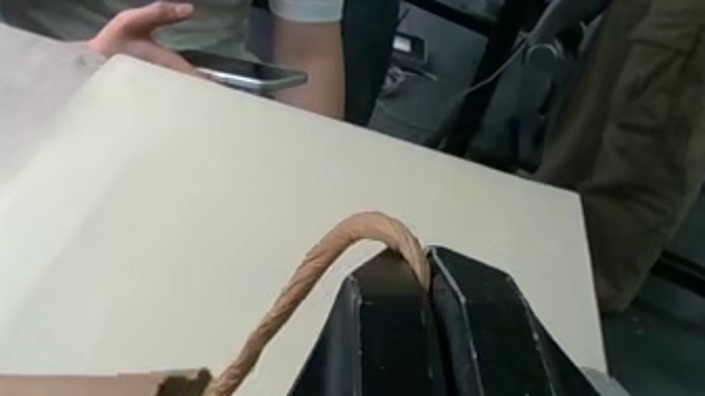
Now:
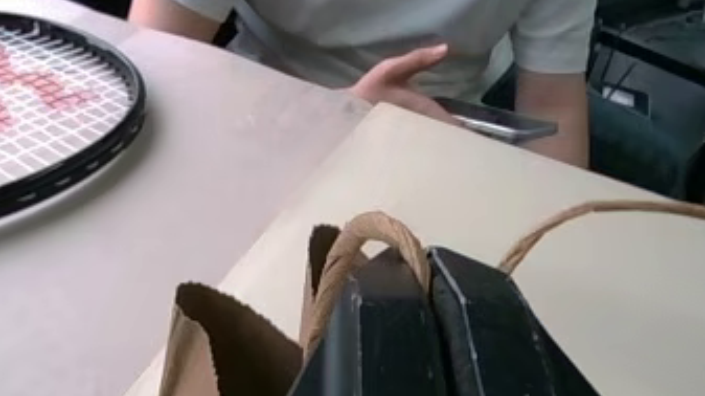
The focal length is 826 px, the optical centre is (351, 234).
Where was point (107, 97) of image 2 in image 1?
out of view
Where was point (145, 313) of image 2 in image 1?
out of view
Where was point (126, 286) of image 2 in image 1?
out of view
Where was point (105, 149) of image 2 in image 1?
out of view
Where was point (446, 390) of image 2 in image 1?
on the gripper
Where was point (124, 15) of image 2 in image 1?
out of view
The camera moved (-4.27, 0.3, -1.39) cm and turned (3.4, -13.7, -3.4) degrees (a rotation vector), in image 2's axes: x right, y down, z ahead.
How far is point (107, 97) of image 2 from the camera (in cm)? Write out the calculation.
In image 1: out of view, so can't triangulate
Estimated depth ≈ 59.1 cm
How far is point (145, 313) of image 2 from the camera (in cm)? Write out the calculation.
In image 1: out of view, so can't triangulate
Estimated depth ≈ 43.8 cm
